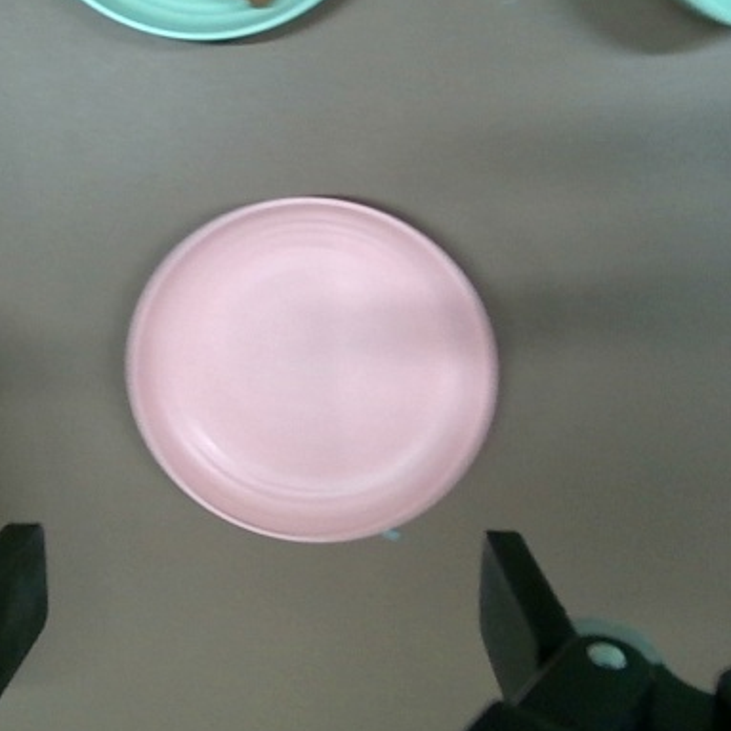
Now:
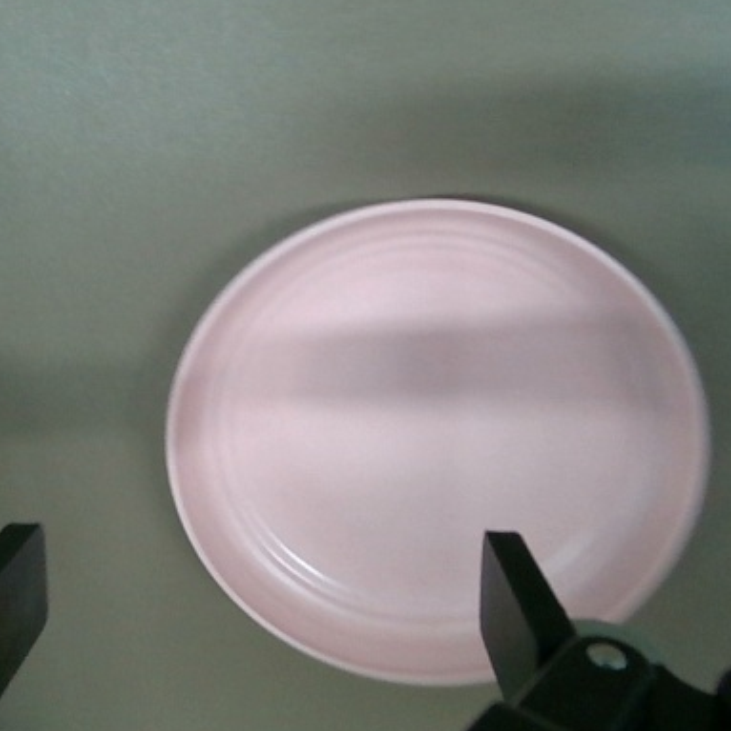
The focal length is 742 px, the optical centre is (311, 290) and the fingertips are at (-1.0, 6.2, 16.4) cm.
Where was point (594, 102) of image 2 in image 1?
[414, 132]
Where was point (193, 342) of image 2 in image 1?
[147, 301]
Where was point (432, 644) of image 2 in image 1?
[328, 515]
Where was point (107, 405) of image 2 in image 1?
[87, 349]
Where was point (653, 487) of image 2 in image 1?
[462, 407]
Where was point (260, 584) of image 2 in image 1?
[204, 480]
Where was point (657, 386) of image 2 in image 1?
[464, 334]
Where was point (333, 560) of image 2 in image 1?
[254, 460]
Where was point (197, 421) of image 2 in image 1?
[151, 359]
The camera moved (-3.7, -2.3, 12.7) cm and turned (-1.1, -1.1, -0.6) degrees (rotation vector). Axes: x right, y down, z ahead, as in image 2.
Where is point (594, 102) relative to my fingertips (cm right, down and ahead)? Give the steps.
In image 1: (414, 132)
Lens distortion: small
With the camera's turn undone = (414, 132) rotated by (1.1, 1.1, 0.6) degrees = (431, 118)
Shift in x = 431 - 594 = -163 px
Pixels from centre = 431 - 311 = 120 px
Depth = (focal length * move right - pixels from centre * move ahead) / shift = (742 * (-3.7) - 120 * 12.7) / (-163) = (-2745.4 - 1524) / (-163) = -4269.4 / (-163) = 26.2 cm
Right of the camera = (x - centre x) * depth / focal length = (594 - 311) * 26.2 / 742 = 10.0 cm
Down from the camera = (y - centre y) * depth / focal length = (102 - 290) * 26.2 / 742 = -6.6 cm
Offset = (right, down, depth) - fingertips = (10.0, -6.6, 26.2) - (-1.0, 6.2, 16.4) = (11.0, -12.8, 9.8) cm
Would closing now pinch that exact spot? no
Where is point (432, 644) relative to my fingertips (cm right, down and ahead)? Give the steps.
In image 1: (328, 515)
Lens distortion: small
With the camera's turn undone = (328, 515) rotated by (1.1, 1.1, 0.6) degrees = (340, 500)
Shift in y = 500 - 644 = -144 px
Pixels from centre = 500 - 290 = 210 px
Depth = (focal length * move down - pixels from centre * move ahead) / shift = (742 * (-2.3) - 210 * 12.7) / (-144) = (-1706.6 - 2667) / (-144) = -4373.6 / (-144) = 30.4 cm
Right of the camera = (x - centre x) * depth / focal length = (432 - 311) * 30.4 / 742 = 5.0 cm
Down from the camera = (y - centre y) * depth / focal length = (644 - 290) * 30.4 / 742 = 14.5 cm
Offset = (right, down, depth) - fingertips = (5.0, 14.5, 30.4) - (-1.0, 6.2, 16.4) = (6.0, 8.3, 14.0) cm
Would closing now pinch that exact spot? no
